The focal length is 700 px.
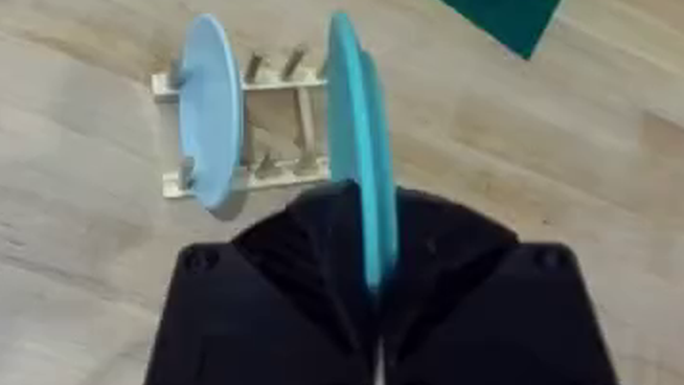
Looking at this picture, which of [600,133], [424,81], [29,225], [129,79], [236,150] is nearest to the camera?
[236,150]

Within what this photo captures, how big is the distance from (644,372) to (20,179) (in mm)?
465

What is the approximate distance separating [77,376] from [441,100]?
1.021 ft

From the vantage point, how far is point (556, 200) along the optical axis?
0.543m

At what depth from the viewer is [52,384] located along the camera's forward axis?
430 mm

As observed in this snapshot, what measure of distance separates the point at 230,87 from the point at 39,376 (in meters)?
0.210

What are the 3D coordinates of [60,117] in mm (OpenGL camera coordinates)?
(-181, 49, -457)

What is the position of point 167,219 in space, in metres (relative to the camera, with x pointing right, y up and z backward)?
(-0.113, -0.017, -0.464)

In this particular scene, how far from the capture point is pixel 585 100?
1.860ft

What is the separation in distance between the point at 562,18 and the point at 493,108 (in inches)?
4.31

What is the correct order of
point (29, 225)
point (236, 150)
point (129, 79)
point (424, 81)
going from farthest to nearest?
point (424, 81) → point (129, 79) → point (29, 225) → point (236, 150)

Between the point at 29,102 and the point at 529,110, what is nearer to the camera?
the point at 29,102

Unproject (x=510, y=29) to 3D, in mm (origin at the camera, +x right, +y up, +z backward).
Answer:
(137, 132, -556)

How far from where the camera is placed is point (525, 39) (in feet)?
1.834

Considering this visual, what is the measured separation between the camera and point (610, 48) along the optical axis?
22.96 inches

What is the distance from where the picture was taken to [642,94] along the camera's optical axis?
0.584m

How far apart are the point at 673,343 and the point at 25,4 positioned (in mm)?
534

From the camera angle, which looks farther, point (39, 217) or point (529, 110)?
point (529, 110)

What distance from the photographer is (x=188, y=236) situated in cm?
46.6

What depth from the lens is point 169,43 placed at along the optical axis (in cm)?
48.4

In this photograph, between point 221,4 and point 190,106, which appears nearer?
point 190,106

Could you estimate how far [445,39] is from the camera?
542mm

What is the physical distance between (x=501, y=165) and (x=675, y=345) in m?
0.199
